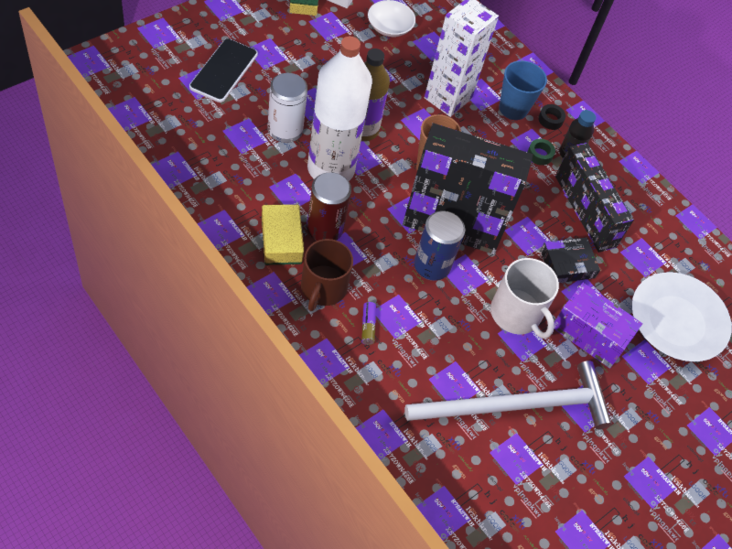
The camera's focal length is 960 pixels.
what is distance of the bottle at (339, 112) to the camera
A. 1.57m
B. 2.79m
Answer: A.
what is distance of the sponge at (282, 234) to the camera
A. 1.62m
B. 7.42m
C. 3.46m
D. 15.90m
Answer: A.
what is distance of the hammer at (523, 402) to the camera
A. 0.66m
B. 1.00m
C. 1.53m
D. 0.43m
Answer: C.
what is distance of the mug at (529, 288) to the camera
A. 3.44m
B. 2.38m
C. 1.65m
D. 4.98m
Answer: C.
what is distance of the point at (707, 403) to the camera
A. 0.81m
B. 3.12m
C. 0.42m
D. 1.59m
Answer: D.
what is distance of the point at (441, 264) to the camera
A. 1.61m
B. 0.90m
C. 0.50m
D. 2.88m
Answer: A.
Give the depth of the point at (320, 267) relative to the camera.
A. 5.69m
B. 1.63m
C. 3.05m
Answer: B.
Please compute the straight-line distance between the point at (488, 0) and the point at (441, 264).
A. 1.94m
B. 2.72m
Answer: A.
